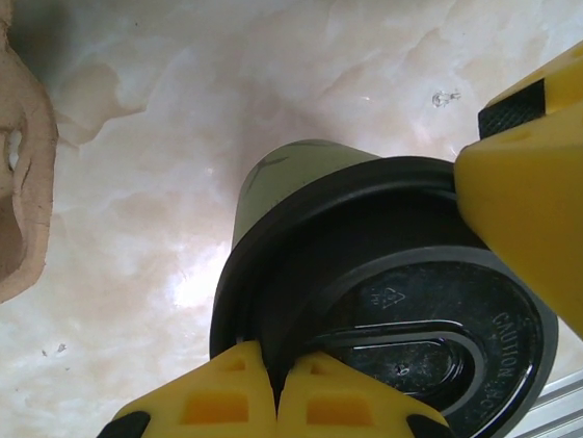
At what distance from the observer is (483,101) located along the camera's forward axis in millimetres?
200

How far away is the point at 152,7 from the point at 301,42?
6.3 cm

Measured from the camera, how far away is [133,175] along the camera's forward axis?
0.18 metres

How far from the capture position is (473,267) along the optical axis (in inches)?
3.37

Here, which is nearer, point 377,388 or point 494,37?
point 377,388

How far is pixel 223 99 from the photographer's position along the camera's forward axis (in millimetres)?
179

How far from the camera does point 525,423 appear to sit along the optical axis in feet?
0.96

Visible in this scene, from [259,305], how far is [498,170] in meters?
0.05

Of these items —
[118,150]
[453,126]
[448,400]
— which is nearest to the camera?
[448,400]

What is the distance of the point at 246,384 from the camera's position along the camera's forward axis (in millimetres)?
73

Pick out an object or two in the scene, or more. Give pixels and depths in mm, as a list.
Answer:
- black lid [407,310]: 89 mm

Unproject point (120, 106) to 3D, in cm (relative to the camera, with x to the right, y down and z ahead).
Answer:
(-7.4, -4.8, 17.3)

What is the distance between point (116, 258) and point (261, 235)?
0.454 feet

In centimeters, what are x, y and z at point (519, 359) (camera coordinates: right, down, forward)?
(5.5, 3.4, 10.1)

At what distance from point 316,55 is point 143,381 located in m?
0.20

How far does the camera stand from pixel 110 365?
0.722 ft

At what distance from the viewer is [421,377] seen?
10.1 centimetres

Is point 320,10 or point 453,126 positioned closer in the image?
point 320,10
